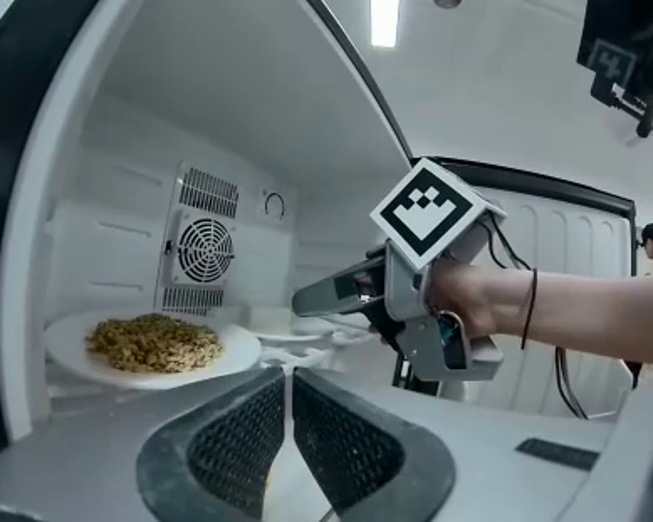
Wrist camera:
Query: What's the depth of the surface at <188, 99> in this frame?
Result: 19.3 centimetres
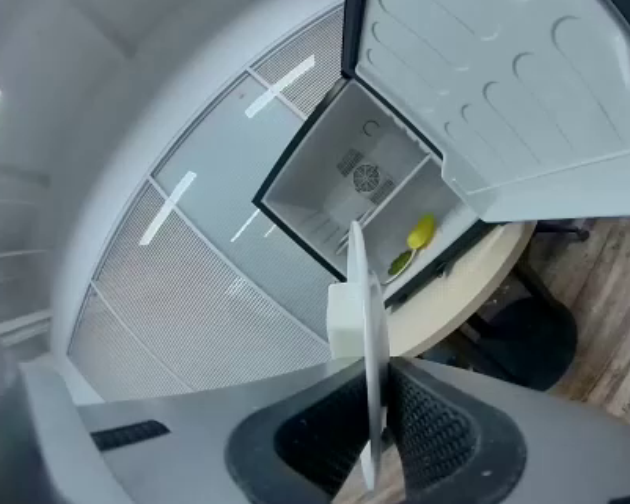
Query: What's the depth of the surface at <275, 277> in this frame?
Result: 170.3 centimetres
